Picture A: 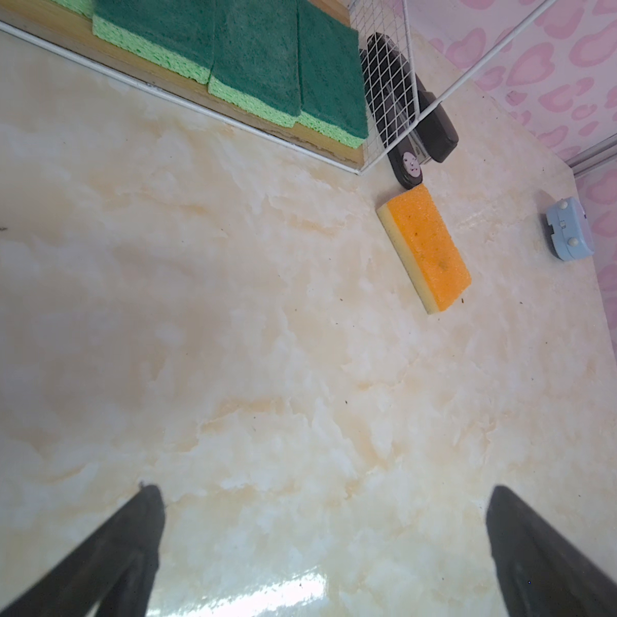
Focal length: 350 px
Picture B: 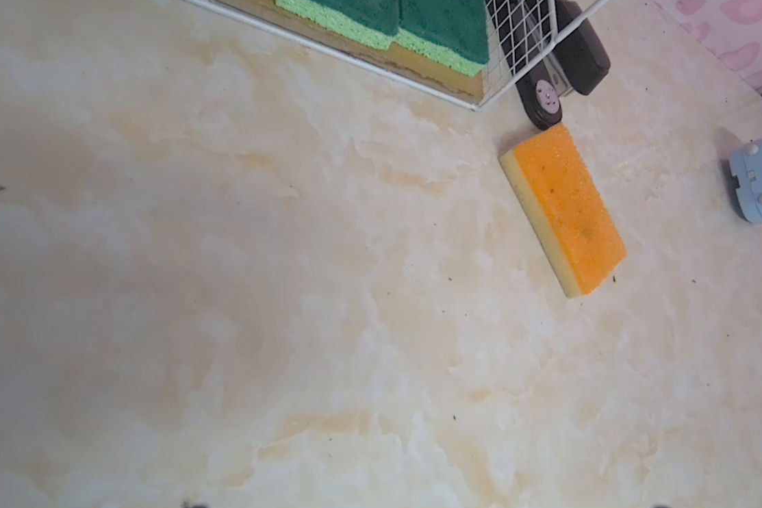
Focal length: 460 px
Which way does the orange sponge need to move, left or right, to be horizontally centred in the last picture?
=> Left
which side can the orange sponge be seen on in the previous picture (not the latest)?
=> Right
